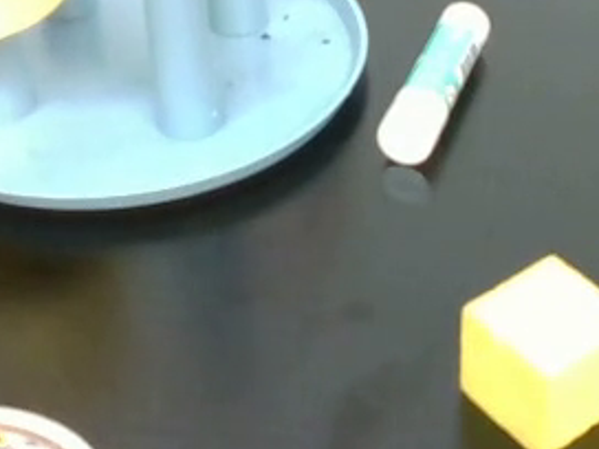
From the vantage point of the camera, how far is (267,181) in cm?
50.9

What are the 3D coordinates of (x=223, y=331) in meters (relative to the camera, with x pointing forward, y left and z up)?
(0.448, 0.025, -0.036)

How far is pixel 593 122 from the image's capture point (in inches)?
20.85

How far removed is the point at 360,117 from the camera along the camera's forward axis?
53.9 centimetres

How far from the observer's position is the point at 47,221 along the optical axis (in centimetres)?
49.6

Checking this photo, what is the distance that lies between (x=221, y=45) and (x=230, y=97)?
0.130 feet

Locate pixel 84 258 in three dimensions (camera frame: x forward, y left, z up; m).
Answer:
(0.480, 0.075, -0.012)

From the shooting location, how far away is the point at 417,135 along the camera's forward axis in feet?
1.668

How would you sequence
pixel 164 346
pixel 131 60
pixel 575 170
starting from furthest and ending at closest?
pixel 131 60 > pixel 575 170 > pixel 164 346

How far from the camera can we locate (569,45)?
22.64 inches

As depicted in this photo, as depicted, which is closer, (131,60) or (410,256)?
(410,256)

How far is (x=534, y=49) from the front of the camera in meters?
0.573

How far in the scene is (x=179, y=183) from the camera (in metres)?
0.496

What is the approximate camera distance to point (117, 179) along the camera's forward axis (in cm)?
51.3

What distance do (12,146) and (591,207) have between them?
22.5 centimetres

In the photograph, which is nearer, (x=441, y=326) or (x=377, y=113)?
(x=441, y=326)

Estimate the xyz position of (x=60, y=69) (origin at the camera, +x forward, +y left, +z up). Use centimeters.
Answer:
(57.0, 10.0, 6.6)

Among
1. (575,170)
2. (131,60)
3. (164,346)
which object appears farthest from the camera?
(131,60)

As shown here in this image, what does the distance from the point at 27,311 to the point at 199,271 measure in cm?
5.8

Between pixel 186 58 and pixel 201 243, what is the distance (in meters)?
0.078

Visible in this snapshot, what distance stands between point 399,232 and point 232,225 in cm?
6.1

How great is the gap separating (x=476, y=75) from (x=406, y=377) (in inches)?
6.94

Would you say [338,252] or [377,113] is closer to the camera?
[338,252]
